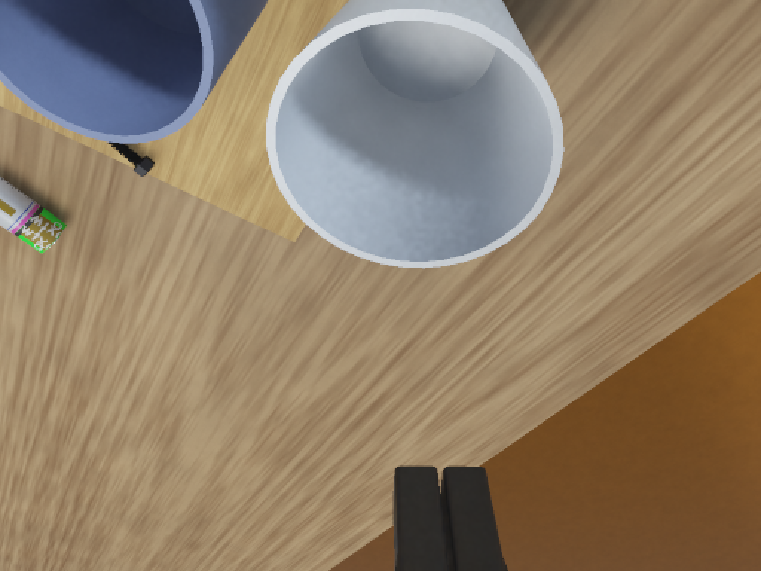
1. Is the gripper's aim off the cup at pixel column 416, row 131 by no more than 2 centimetres?
yes
2. Which is in closer range of the fingertips, the spot at column 451, row 430 or the bolt?
bolt
3. What distance along the pointing axis separates the jaws from the cup at pixel column 416, row 131 in cm? Just the number.
19.2
4. Determine the axial distance between the fingertips and the spot at column 92, row 174. (Unit: cm) Just the number.
24.8
5. How far across, left or right, is the spot at column 645, row 310 from the jaws in cm? Just the number. Use signs: + is left.
-14.5
6. Which way must you shift to be aligned with the spot at column 92, row 174: left or right?
left
